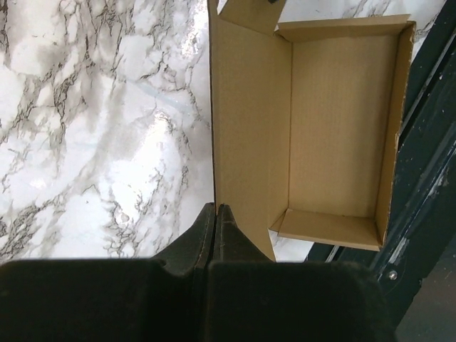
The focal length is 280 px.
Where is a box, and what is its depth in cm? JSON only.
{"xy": [309, 92], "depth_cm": 26.1}
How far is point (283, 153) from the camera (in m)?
0.273
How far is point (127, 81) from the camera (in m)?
0.266
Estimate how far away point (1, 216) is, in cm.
28.0
